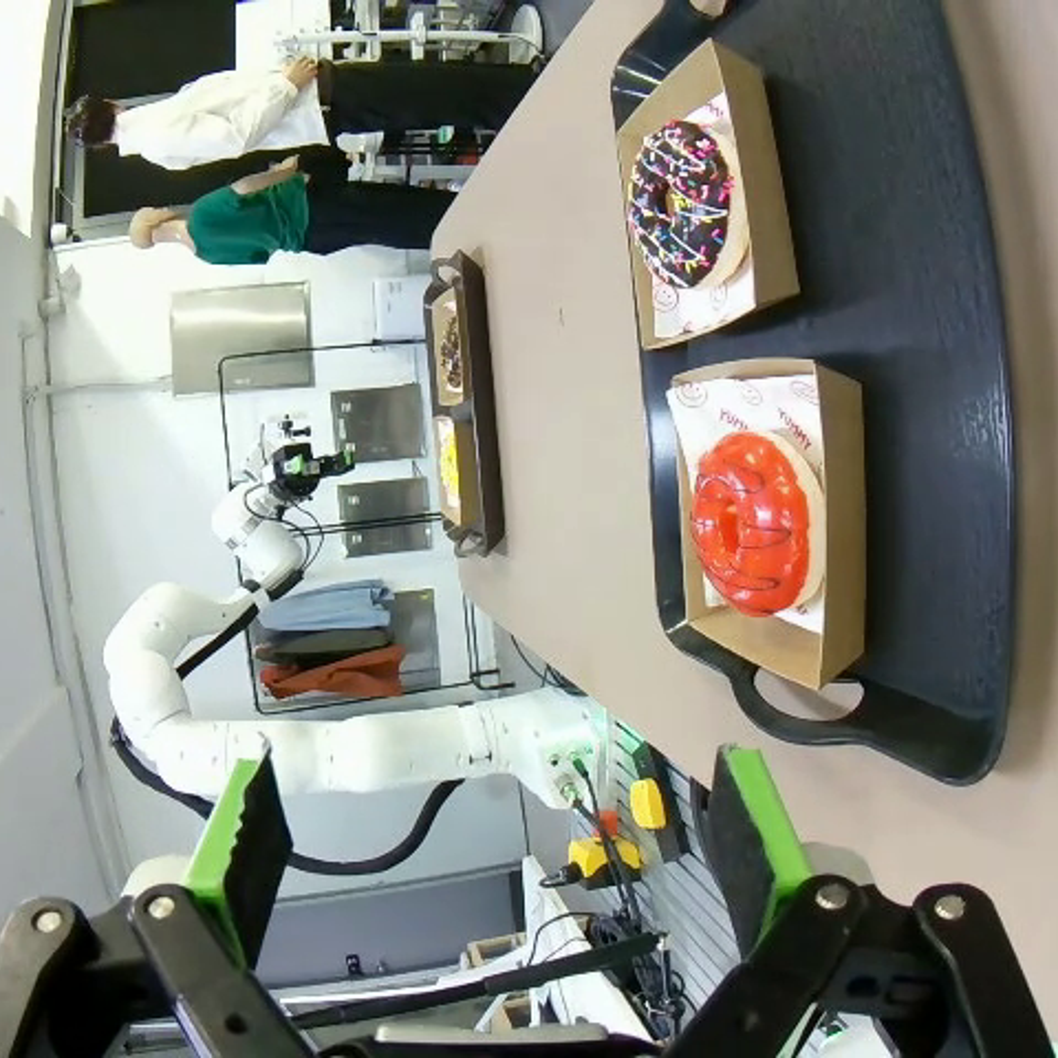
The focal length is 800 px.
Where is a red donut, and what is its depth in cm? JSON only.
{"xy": [757, 508], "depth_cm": 35.1}
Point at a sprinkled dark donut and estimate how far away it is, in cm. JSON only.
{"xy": [679, 186], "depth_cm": 37.4}
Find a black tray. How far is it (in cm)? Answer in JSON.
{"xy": [900, 309], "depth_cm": 28.8}
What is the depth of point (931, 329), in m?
0.27
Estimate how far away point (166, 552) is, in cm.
423.8
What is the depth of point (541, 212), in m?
0.70
